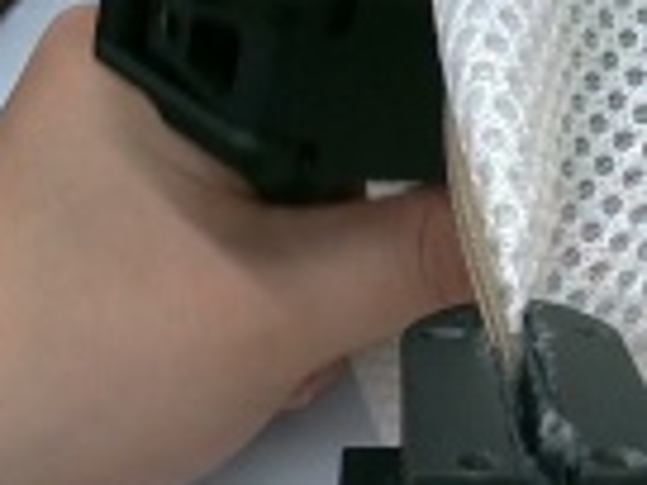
the spot at (x=401, y=211) camera depth: 163 millimetres
the spot at (x=306, y=463) camera depth: 214 millimetres
the spot at (x=116, y=159) camera depth: 169 millimetres
the spot at (x=121, y=392) camera depth: 168 millimetres
the spot at (x=549, y=378) camera depth: 91 millimetres
the spot at (x=558, y=116) camera depth: 136 millimetres
range to the spot at (x=278, y=49): 132 millimetres
